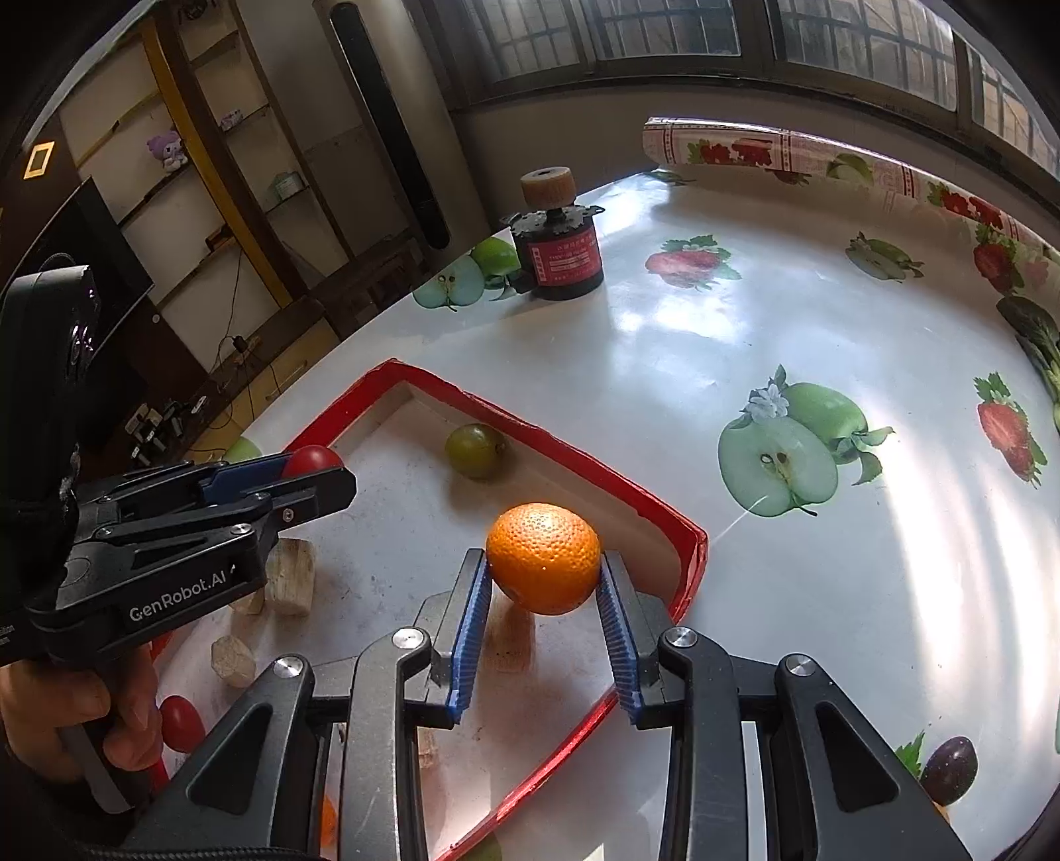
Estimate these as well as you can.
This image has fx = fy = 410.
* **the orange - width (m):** 0.031
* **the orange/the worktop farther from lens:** worktop
